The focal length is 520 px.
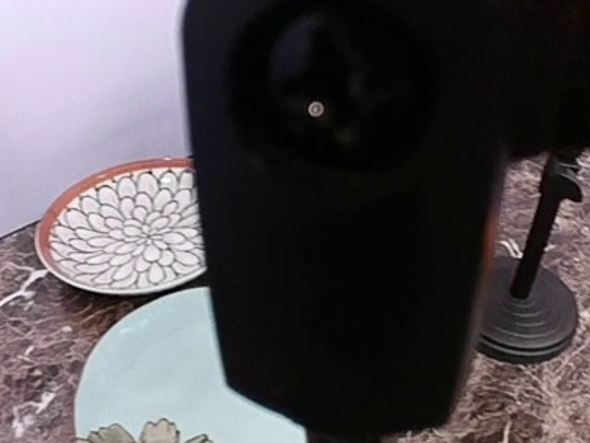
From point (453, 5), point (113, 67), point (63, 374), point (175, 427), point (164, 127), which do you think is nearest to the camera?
point (453, 5)

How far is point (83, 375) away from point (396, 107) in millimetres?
346

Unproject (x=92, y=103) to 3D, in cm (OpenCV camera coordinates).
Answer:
(-22.5, -12.8, 53.2)

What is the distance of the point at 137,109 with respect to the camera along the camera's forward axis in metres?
0.573

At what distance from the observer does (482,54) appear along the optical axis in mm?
34

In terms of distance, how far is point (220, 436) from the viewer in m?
0.306

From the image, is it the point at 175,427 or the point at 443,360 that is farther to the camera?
the point at 175,427

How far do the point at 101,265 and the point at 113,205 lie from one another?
90mm

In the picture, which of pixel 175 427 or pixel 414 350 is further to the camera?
pixel 175 427

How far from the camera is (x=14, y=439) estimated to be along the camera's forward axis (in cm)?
30.3

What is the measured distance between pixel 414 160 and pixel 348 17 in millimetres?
12

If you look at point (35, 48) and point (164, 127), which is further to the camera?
point (164, 127)

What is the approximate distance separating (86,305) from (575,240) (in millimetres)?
466

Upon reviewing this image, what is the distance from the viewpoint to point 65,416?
0.322 meters

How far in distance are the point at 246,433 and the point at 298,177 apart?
0.301m

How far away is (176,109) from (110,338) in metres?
0.340

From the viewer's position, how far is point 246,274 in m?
0.046

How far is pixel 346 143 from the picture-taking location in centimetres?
4.0

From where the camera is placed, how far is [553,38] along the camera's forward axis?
0.034 meters

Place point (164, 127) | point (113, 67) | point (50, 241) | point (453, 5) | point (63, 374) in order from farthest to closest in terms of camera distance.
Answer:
point (164, 127)
point (113, 67)
point (50, 241)
point (63, 374)
point (453, 5)

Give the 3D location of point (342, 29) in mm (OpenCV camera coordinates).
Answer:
(3, -14, 36)

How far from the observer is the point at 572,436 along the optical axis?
0.294m

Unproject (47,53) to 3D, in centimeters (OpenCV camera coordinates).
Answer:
(-25.7, -16.8, 47.1)
